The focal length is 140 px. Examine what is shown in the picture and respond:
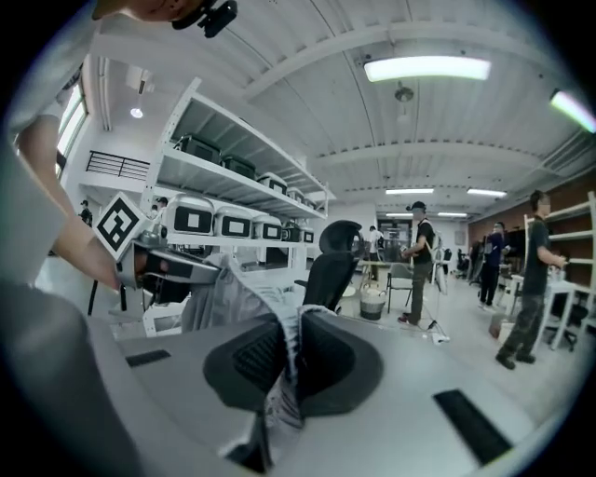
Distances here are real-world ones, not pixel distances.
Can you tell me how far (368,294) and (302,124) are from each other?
8.998 feet

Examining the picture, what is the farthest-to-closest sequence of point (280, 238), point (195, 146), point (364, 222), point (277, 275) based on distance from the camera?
point (364, 222) → point (277, 275) → point (280, 238) → point (195, 146)

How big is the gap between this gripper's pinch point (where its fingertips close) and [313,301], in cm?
48.0

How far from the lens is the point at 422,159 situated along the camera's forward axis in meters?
2.099

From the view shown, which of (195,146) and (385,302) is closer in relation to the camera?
(195,146)

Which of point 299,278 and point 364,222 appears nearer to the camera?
point 299,278

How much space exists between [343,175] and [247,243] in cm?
342.3

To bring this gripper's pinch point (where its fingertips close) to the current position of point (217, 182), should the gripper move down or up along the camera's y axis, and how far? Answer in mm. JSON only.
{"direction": "up", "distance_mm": 456}

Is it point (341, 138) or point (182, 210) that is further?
point (341, 138)

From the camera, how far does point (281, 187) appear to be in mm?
1373

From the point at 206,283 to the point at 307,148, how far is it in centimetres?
302.9

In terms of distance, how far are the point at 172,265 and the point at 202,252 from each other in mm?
5461

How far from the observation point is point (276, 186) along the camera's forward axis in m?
1.310

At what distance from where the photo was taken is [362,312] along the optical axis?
1.800m

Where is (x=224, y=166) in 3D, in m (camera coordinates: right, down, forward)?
(-0.549, -0.533, 0.890)

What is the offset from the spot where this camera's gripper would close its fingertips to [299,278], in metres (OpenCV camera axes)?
(0.001, 0.434, 1.607)

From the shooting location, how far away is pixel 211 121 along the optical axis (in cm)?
72.9

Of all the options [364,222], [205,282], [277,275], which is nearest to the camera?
[205,282]

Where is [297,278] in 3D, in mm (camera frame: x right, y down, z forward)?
(-29, 483, 1697)

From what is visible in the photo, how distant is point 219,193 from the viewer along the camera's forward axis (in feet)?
3.745

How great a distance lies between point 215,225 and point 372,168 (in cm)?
342.4

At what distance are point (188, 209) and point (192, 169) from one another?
0.784 feet

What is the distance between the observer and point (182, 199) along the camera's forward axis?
68.1cm

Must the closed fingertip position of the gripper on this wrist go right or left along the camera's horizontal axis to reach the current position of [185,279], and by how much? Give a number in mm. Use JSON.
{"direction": "left", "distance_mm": 154}

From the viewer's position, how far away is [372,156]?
7.249 ft

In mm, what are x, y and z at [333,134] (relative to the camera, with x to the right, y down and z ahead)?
(581, -1791, 2050)

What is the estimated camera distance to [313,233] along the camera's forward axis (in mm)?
2044
